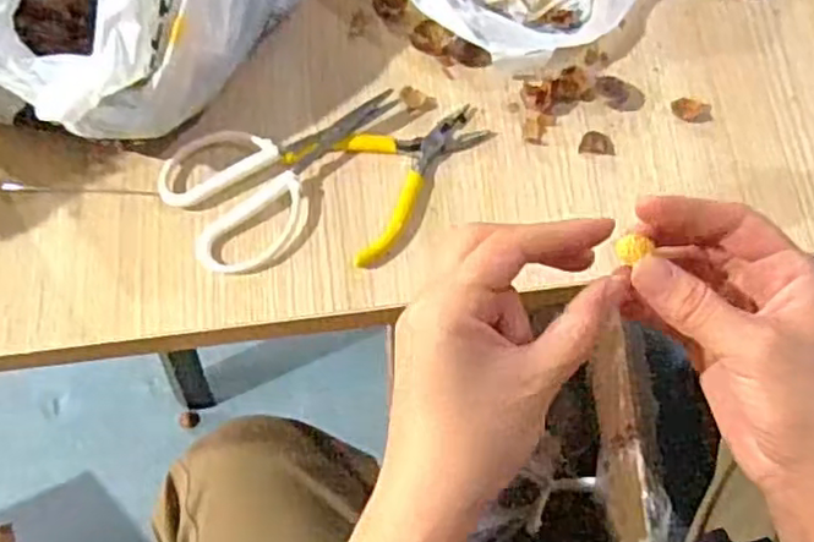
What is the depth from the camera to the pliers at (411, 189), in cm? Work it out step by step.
Edges: (332, 147), (472, 115)
Actual size across the view ≈ 8.5 cm
Size in pixels = √((472 − 332)² + (147 − 115)²) = 144 px
Focal length ≈ 790 px
Distance from the camera = focal length × actual size / size in pixels = 790 × 8.5 / 144 = 46.6 cm
